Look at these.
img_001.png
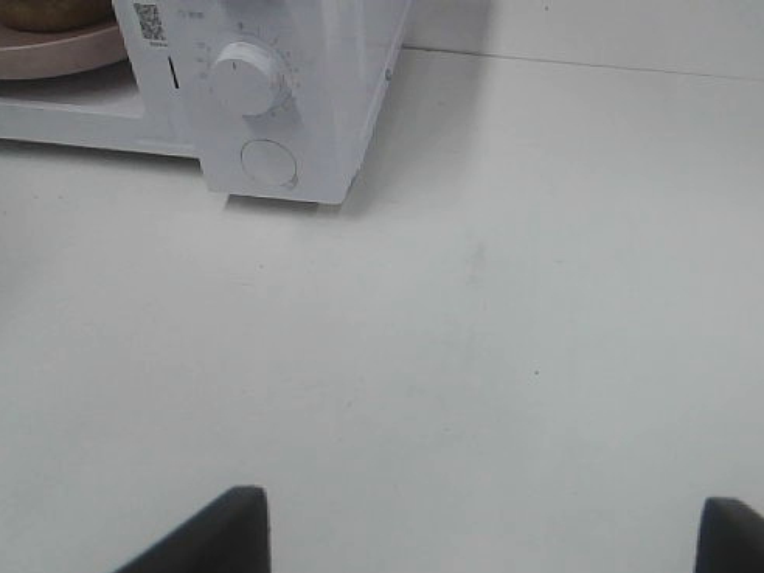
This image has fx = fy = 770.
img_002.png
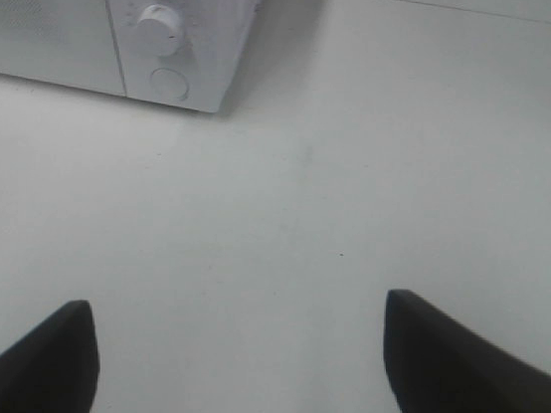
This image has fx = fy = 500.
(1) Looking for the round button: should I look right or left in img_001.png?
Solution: Left.
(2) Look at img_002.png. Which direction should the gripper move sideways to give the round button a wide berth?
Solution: Right.
